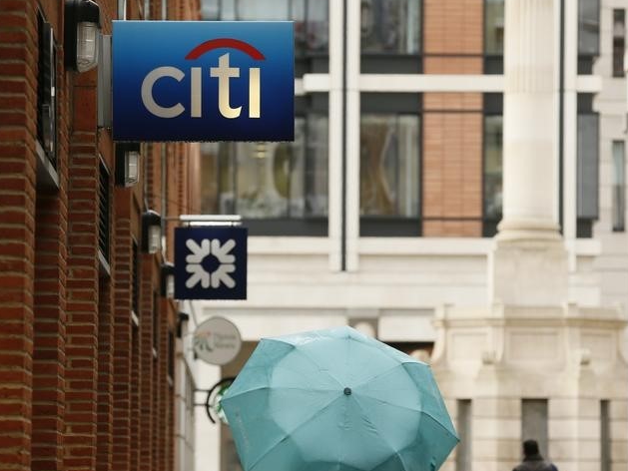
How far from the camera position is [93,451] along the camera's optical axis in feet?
49.9

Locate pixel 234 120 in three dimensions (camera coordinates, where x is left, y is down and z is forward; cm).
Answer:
(48, -70, 1272)

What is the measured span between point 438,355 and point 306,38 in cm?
2021

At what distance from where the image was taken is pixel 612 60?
5645 cm

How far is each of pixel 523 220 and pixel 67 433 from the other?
995 inches

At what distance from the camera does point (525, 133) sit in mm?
40050

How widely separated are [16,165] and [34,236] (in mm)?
1590

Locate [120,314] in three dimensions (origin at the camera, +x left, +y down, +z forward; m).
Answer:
(1.76, 0.72, 19.07)

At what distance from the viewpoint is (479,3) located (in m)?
56.1

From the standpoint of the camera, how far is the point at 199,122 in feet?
41.9

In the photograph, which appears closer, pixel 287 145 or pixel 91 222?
pixel 91 222

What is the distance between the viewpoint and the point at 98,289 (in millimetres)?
16387

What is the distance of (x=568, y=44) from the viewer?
2184 inches

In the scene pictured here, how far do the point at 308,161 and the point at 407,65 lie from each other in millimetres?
3680

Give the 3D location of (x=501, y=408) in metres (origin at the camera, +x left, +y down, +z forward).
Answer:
(-3.25, 3.00, 36.32)

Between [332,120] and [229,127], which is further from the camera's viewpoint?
[332,120]

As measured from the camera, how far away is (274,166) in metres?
56.4

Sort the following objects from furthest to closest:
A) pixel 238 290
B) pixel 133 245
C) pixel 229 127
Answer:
pixel 238 290 → pixel 133 245 → pixel 229 127

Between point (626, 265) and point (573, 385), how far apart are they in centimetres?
2066

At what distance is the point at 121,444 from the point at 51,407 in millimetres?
6860

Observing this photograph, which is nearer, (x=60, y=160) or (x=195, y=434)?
(x=60, y=160)

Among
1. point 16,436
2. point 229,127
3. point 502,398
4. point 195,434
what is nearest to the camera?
point 16,436

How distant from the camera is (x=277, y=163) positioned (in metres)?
56.4
